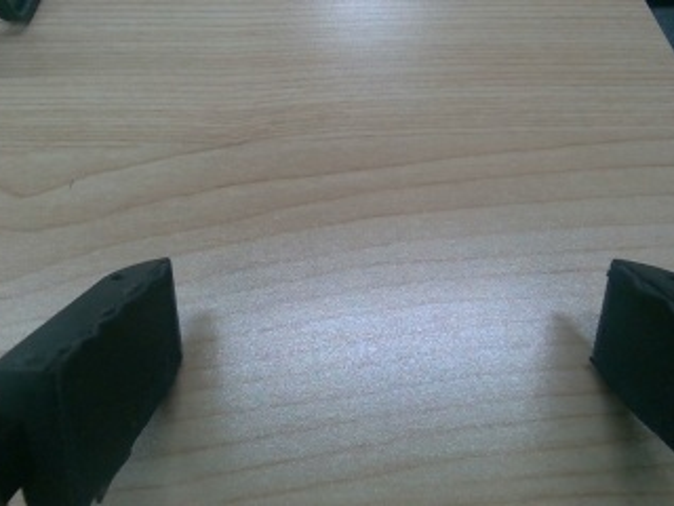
The spot at (34,258) sits 108 mm from the camera.
The spot at (239,171) appears at a camera distance of 119 mm.
Between the spot at (7,108) and the spot at (30,304), the nearer to the camera turns out to be the spot at (30,304).
